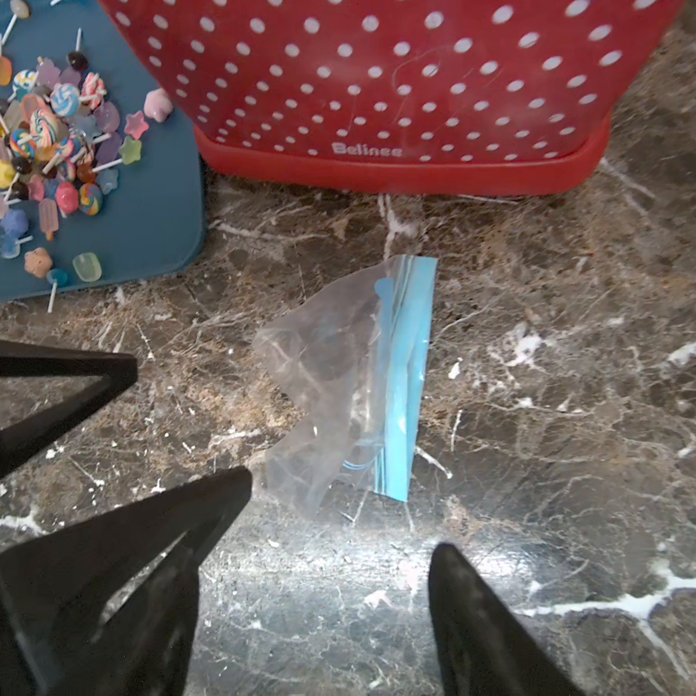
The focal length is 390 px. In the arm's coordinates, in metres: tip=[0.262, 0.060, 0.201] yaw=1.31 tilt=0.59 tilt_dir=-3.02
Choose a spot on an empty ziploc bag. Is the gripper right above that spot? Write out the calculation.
Empty ziploc bag: pixel (335, 385)
Where the gripper would land: (378, 442)
Offset right in the image ≈ -0.032 m
Offset up in the image ≈ 0.038 m
Image right, in the arm's axes = (cos(yaw), sin(yaw)) = (cos(1.31), sin(1.31)) = (0.258, 0.966)
Image up, in the arm's axes = (-sin(yaw), cos(yaw)) = (-0.966, 0.258)
Move = offset right * image right + offset up * image up = -0.032 * (0.258, 0.966) + 0.038 * (-0.966, 0.258) = (-0.045, -0.021) m
New position = tip + move = (0.262, 0.060) + (-0.045, -0.021) = (0.217, 0.039) m
Distance to move = sqrt((-0.045)^2 + (-0.021)^2) = 0.050 m
Lined up (within 0.02 m)? 0.050 >= 0.02, so no
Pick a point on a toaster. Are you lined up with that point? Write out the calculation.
Toaster: pixel (391, 91)
Where the gripper would land: (378, 442)
Offset right in the image ≈ 0.016 m
Offset up in the image ≈ 0.171 m
Image right, in the arm's axes = (cos(yaw), sin(yaw)) = (cos(1.31), sin(1.31)) = (0.258, 0.966)
Image up, in the arm's axes = (-sin(yaw), cos(yaw)) = (-0.966, 0.258)
Move = offset right * image right + offset up * image up = 0.016 * (0.258, 0.966) + 0.171 * (-0.966, 0.258) = (-0.161, 0.060) m
New position = tip + move = (0.262, 0.060) + (-0.161, 0.060) = (0.101, 0.120) m
Distance to move = sqrt((-0.161)^2 + 0.060^2) = 0.172 m
Lined up (within 0.02 m)? 0.172 >= 0.02, so no
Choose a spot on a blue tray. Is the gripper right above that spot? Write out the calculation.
Blue tray: pixel (149, 241)
Where the gripper would land: (378, 442)
Offset right in the image ≈ -0.190 m
Offset up in the image ≈ 0.150 m
Image right, in the arm's axes = (cos(yaw), sin(yaw)) = (cos(1.31), sin(1.31)) = (0.258, 0.966)
Image up, in the arm's axes = (-sin(yaw), cos(yaw)) = (-0.966, 0.258)
Move = offset right * image right + offset up * image up = -0.190 * (0.258, 0.966) + 0.150 * (-0.966, 0.258) = (-0.194, -0.145) m
New position = tip + move = (0.262, 0.060) + (-0.194, -0.145) = (0.068, -0.085) m
Distance to move = sqrt((-0.194)^2 + (-0.145)^2) = 0.242 m
Lined up (within 0.02 m)? 0.242 >= 0.02, so no
